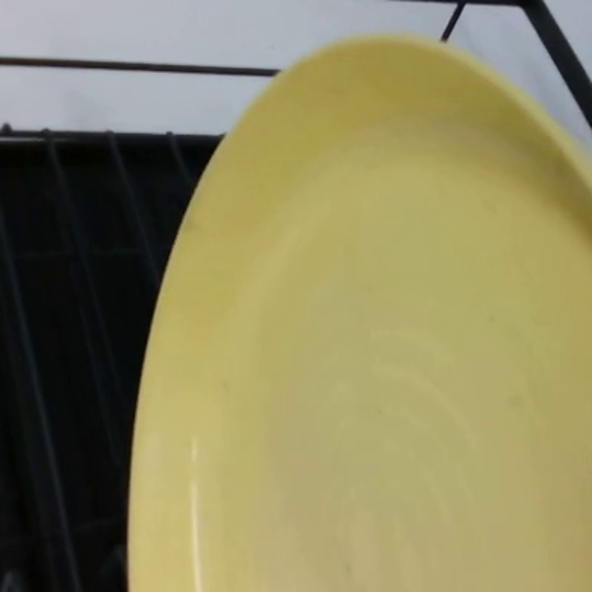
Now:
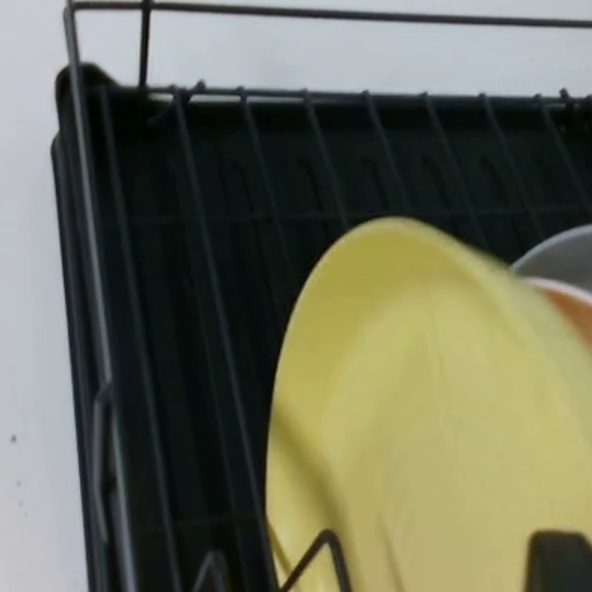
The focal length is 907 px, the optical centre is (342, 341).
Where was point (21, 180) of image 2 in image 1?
out of view
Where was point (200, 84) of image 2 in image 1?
[5, 127]
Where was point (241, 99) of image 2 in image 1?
[46, 140]
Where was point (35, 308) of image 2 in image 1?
out of view
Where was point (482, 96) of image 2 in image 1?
hidden
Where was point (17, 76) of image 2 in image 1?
out of view
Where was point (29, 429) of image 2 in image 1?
out of view
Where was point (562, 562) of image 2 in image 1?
on the gripper
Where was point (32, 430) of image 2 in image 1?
out of view
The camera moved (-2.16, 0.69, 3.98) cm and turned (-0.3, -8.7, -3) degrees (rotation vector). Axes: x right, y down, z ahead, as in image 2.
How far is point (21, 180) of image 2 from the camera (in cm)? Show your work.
Same point in image 1: out of view, so can't triangulate
Estimated depth ≈ 35.3 cm
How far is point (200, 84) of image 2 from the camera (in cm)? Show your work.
Same point in image 1: (5, 127)
Lens distortion: small
With the camera's turn undone = (5, 127) rotated by (0.3, 8.7, 3) degrees = (165, 118)
Parallax in x = 165 - 200 = -35 px
Pixels from centre = 165 - 342 = -177 px
Depth = (focal length × move right - pixels from centre × move ahead) / parallax = (907 × (-2.16) - (-177) × 3.98) / (-35) = (-1959.12 - (-704.46)) / (-35) = -1254.66 / (-35) = 35.8 cm
